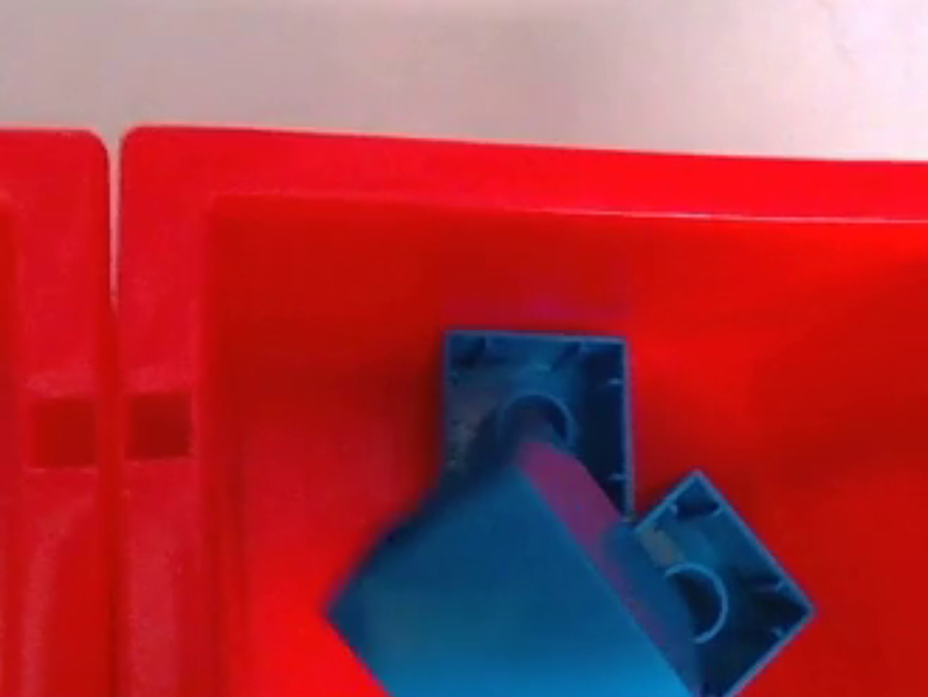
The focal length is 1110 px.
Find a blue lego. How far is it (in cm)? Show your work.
Location: (746, 608)
Edges: (643, 521), (763, 664)
Size in the image = sqrt((763 - 643)^2 + (664 - 521)^2) = 187 px
Real size: about 3.1 cm
Depth = focal length * real size / size in the image = 1110 * 3.1 / 187 = 18.4 cm
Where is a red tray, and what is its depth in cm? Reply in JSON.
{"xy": [841, 325], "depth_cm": 18.2}
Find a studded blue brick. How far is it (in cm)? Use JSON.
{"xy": [514, 616], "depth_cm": 12.5}
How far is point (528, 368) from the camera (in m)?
0.185
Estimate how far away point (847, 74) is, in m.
0.237
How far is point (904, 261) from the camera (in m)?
0.158
